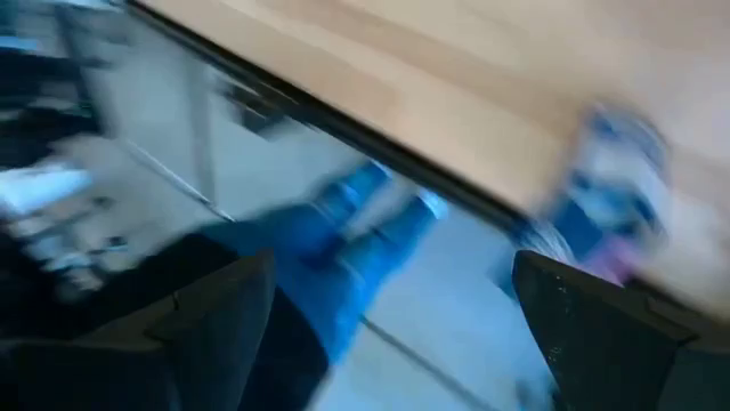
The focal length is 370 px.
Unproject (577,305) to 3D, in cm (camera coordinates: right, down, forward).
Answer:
(4.6, 2.2, 7.9)

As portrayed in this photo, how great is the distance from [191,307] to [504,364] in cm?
179.4

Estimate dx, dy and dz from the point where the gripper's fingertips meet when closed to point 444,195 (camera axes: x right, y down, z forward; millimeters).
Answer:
(63, -25, 228)

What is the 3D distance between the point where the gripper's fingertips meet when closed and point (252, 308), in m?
0.043

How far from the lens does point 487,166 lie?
0.995 feet

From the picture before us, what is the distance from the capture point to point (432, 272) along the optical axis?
1587mm

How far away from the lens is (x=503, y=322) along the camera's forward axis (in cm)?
148.7

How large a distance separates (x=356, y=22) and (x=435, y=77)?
0.083 meters

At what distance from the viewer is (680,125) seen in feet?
0.716

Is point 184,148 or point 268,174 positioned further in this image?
point 184,148

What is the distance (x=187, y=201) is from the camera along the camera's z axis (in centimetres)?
268.7

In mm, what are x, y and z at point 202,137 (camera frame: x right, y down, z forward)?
(-943, -382, 2164)

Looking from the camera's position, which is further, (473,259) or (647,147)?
(473,259)

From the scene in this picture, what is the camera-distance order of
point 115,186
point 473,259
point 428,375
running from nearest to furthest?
1. point 473,259
2. point 428,375
3. point 115,186

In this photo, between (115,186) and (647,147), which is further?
(115,186)

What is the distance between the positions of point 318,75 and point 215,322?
0.323m

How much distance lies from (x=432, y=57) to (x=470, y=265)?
127.0 cm

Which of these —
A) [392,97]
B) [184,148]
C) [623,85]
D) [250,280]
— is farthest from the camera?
[184,148]

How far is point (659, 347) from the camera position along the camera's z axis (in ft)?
0.198

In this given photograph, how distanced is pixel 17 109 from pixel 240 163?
4.883ft

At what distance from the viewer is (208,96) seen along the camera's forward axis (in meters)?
1.928

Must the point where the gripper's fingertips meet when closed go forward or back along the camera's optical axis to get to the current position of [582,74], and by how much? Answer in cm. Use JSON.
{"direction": "forward", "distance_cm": 12.6}

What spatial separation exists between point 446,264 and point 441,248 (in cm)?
7.6

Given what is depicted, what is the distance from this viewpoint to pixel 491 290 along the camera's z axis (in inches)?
56.92

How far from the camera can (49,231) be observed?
354.3 cm

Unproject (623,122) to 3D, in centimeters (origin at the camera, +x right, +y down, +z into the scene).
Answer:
(16.4, -5.0, 23.1)

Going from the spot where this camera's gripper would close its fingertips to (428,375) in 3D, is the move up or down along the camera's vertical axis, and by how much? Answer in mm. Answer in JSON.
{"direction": "down", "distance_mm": 880}
